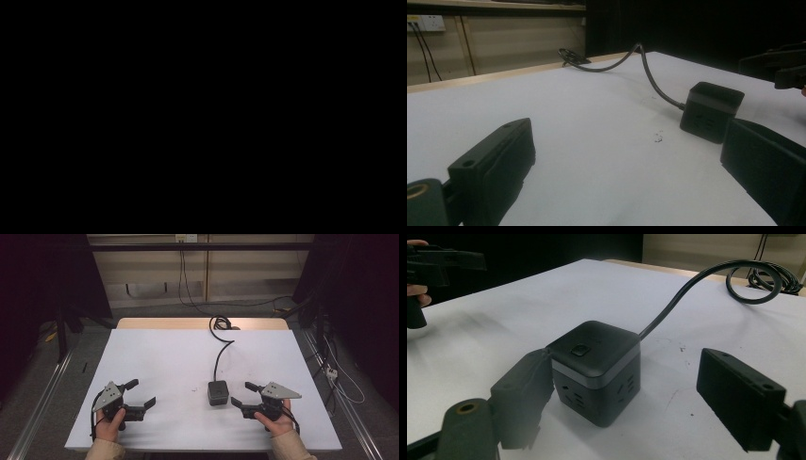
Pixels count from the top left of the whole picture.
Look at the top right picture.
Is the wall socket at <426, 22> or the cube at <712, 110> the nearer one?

The cube

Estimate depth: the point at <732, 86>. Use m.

0.460 meters

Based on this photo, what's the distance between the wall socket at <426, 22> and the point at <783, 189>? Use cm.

146.1 centimeters

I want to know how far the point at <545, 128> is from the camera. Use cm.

25.8 centimeters

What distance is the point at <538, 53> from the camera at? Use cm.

153.3 centimeters

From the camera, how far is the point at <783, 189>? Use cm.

6.4 centimeters

